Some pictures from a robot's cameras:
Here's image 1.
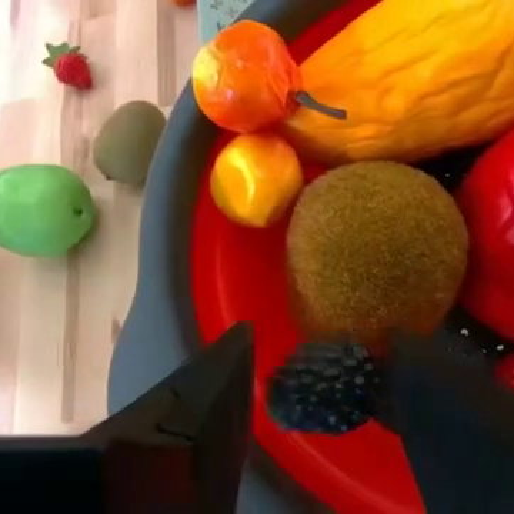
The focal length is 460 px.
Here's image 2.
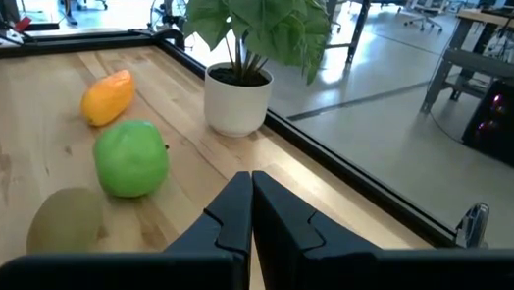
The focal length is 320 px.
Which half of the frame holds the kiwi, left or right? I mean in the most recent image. Left
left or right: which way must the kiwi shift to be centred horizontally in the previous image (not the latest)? Left
